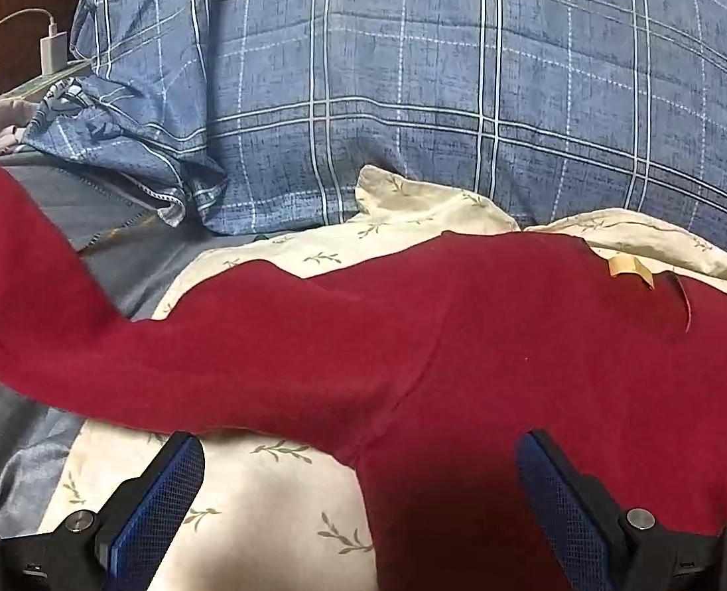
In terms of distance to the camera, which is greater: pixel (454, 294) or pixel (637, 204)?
pixel (637, 204)
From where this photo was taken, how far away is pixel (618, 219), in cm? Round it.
32 cm
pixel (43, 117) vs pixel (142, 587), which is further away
pixel (43, 117)
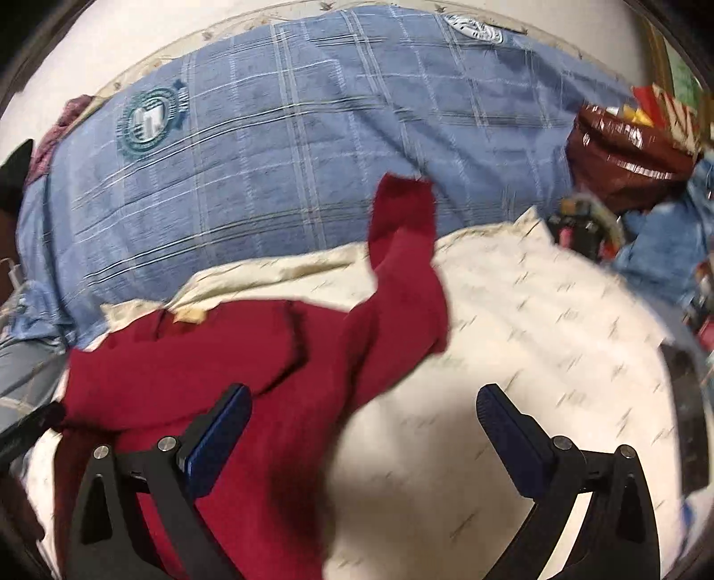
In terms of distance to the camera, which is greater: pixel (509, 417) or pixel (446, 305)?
pixel (446, 305)
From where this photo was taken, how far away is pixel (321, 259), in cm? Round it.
36 cm
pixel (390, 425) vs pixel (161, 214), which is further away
pixel (161, 214)
